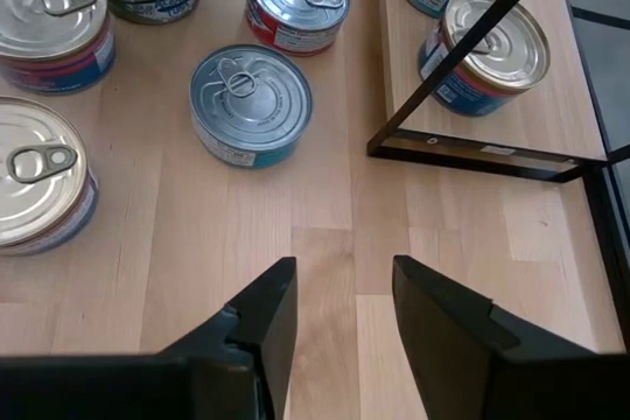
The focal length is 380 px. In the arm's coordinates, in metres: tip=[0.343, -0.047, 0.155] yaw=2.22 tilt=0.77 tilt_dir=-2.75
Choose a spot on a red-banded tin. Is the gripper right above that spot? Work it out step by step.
Red-banded tin: at (44, 39)
Spot straight below the gripper: (267, 322)
Error right in the image ≈ -0.149 m
Error up in the image ≈ 0.159 m
Image right, in the arm's axes = (cos(yaw), sin(yaw)) = (cos(2.22), sin(2.22)) = (-0.605, 0.797)
Image up, in the arm's axes = (-sin(yaw), cos(yaw)) = (-0.797, -0.605)
Move = error right · image right + error up · image up = -0.149 · (-0.605, 0.797) + 0.159 · (-0.797, -0.605) = (-0.037, -0.215) m
Target = tip + move = (0.343, -0.047) + (-0.037, -0.215) = (0.306, -0.262) m
Distance to move = √((-0.037)² + (-0.215)²) = 0.218 m
Lined up (within 0.02 m)? 0.218 ≥ 0.02, so no
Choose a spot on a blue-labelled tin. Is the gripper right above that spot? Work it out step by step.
Blue-labelled tin: at (503, 68)
Spot straight below the gripper: (267, 322)
Error right in the image ≈ 0.144 m
Error up in the image ≈ 0.165 m
Image right, in the arm's axes = (cos(yaw), sin(yaw)) = (cos(2.22), sin(2.22)) = (-0.605, 0.797)
Image up, in the arm's axes = (-sin(yaw), cos(yaw)) = (-0.797, -0.605)
Move = error right · image right + error up · image up = 0.144 · (-0.605, 0.797) + 0.165 · (-0.797, -0.605) = (-0.219, 0.015) m
Target = tip + move = (0.343, -0.047) + (-0.219, 0.015) = (0.124, -0.032) m
Distance to move = √((-0.219)² + 0.015²) = 0.220 m
Lined up (within 0.02 m)? 0.220 ≥ 0.02, so no
